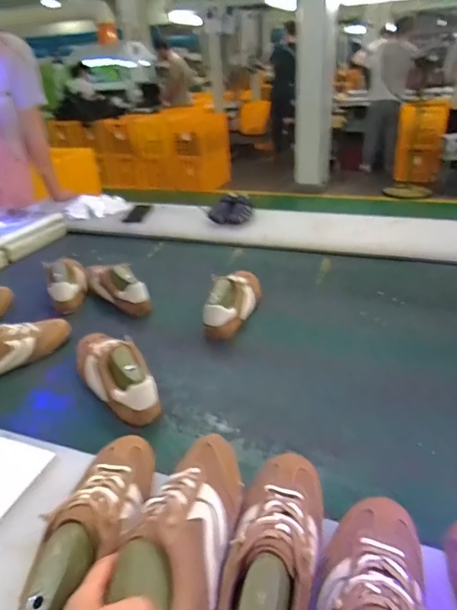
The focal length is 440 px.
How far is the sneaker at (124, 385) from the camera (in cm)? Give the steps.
Edges: (90, 333), (150, 423)
Physical span across the view ≈ 19.2 cm
Span in the image = sqrt((150 - 90)^2 + (423 - 333)^2) = 108 px
Distance = focal length * physical span / span in the image = 440 * 19.2 / 108 = 78.2 cm
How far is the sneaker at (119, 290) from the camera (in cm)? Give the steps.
Edges: (87, 267), (151, 310)
Physical span across the view ≈ 19.1 cm
Span in the image = sqrt((151 - 87)^2 + (310 - 267)^2) = 77 px
Distance = focal length * physical span / span in the image = 440 * 19.1 / 77 = 109.1 cm
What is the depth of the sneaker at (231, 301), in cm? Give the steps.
Edges: (245, 270), (218, 340)
Physical span across the view ≈ 16.7 cm
Span in the image = sqrt((245 - 218)^2 + (340 - 270)^2) = 75 px
Distance = focal length * physical span / span in the image = 440 * 16.7 / 75 = 98.0 cm
